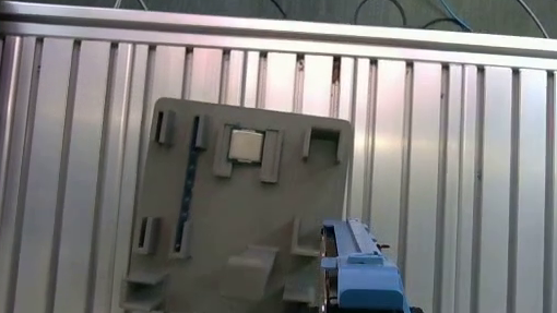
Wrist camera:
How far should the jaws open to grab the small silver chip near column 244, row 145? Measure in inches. Around 1.3 in.
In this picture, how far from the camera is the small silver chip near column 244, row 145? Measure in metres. Around 0.443 m.
